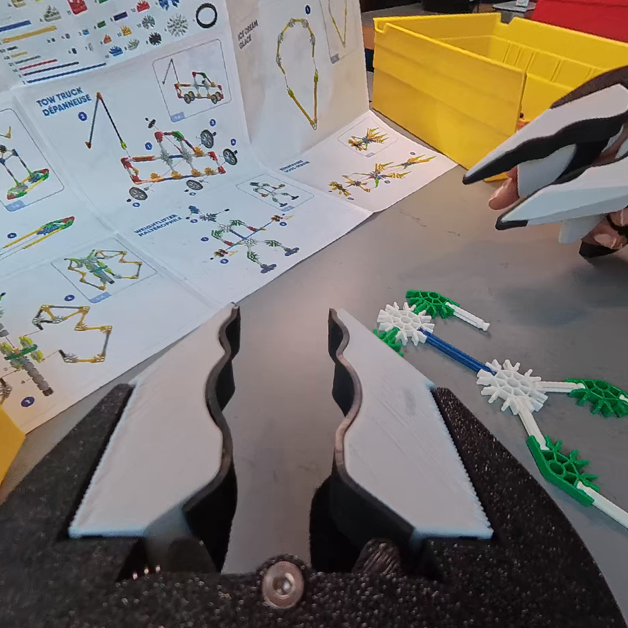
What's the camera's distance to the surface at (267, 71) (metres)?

The z-distance from the camera to the surface at (267, 71) is 0.410 m.

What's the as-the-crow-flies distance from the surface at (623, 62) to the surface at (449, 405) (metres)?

The direct distance between the surface at (623, 62) and the surface at (449, 405) works out to 0.598 m.

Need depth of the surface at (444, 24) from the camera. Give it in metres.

Judging by eye, the surface at (444, 24) is 0.587 m from the camera.

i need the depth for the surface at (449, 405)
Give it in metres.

The surface at (449, 405) lies at roughly 0.090 m from the camera.

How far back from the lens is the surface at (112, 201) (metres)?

The depth of the surface at (112, 201) is 0.354 m.

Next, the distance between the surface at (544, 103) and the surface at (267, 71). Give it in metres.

The distance separating the surface at (544, 103) and the surface at (267, 71) is roughly 0.397 m.

